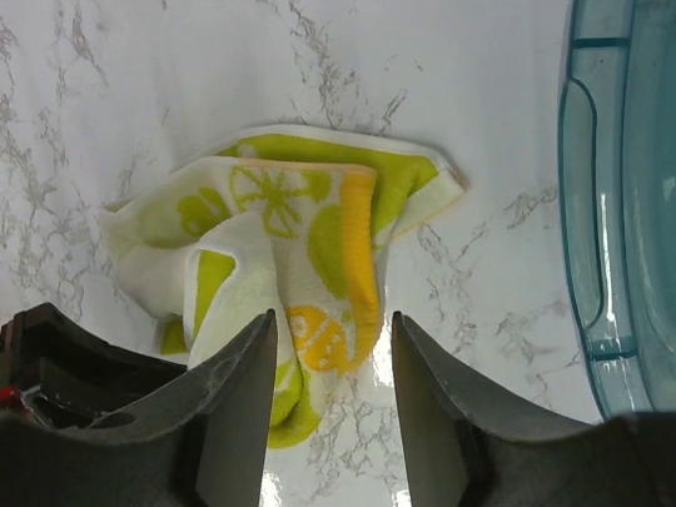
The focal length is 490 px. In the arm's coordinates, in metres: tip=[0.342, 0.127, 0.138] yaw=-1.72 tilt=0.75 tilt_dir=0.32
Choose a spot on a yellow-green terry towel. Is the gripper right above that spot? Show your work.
Yellow-green terry towel: pixel (274, 222)
Where the gripper would land: (424, 250)
Error right in the picture ≈ -0.083 m
Error up in the picture ≈ 0.013 m
Picture right, in the arm's axes = (cos(yaw), sin(yaw)) = (cos(-1.72), sin(-1.72)) = (-0.149, -0.989)
Picture up, in the arm's axes = (-sin(yaw), cos(yaw)) = (0.989, -0.149)
Move = error right × picture right + error up × picture up = -0.083 × (-0.149, -0.989) + 0.013 × (0.989, -0.149) = (0.025, 0.080) m
Target = tip + move = (0.342, 0.127) + (0.025, 0.080) = (0.367, 0.207) m
Distance to move = √(0.025² + 0.080²) = 0.084 m
Lined up (within 0.02 m)? 0.084 ≥ 0.02, so no
